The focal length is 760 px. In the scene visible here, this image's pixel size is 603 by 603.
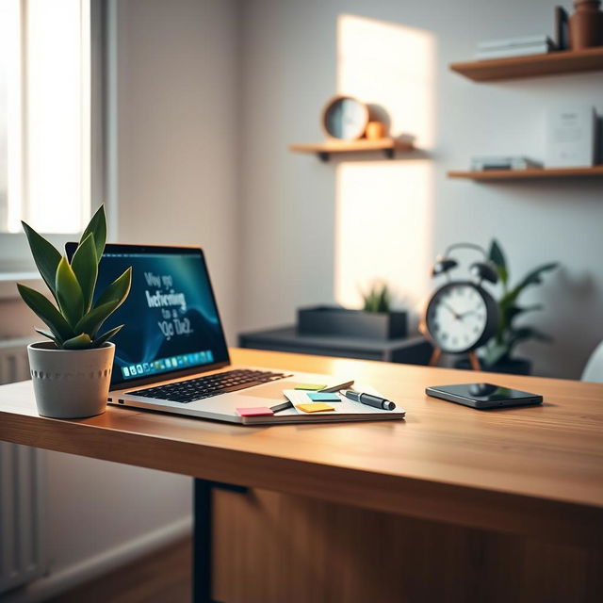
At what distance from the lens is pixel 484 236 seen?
2.78 metres

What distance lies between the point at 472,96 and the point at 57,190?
1.49m

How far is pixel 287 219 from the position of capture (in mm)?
3158

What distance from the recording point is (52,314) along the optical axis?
3.80 ft

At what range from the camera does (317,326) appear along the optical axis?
2783mm

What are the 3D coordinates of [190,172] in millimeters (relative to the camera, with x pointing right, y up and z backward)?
(-423, 491, -2906)

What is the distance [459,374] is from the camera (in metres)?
1.63

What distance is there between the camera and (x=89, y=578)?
2.45m

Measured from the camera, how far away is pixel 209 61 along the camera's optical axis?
300 cm

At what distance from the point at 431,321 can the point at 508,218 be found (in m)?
0.53

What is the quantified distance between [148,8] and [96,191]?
2.27ft

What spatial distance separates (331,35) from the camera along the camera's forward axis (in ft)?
9.95

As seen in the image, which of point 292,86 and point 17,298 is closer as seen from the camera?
point 17,298

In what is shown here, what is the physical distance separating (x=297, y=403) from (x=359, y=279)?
186 cm

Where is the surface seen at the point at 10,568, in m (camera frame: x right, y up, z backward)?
(-0.81, -0.74, -2.11)

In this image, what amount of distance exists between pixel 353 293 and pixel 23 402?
191cm

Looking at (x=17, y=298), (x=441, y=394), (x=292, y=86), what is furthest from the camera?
(x=292, y=86)

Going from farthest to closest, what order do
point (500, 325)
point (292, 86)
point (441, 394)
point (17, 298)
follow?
point (292, 86)
point (500, 325)
point (17, 298)
point (441, 394)

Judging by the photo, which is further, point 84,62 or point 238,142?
point 238,142

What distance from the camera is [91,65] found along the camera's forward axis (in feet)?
7.95

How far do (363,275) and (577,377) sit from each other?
34.8 inches

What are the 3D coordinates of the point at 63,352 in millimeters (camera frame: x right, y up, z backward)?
(-356, -77, -1138)
